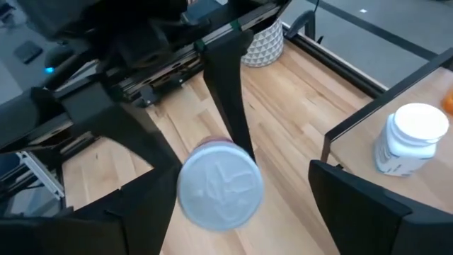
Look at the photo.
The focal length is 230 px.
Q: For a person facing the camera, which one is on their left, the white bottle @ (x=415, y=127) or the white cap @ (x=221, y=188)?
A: the white bottle
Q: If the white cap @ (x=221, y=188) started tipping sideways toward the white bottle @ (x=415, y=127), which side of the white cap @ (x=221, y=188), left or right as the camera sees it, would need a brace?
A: right
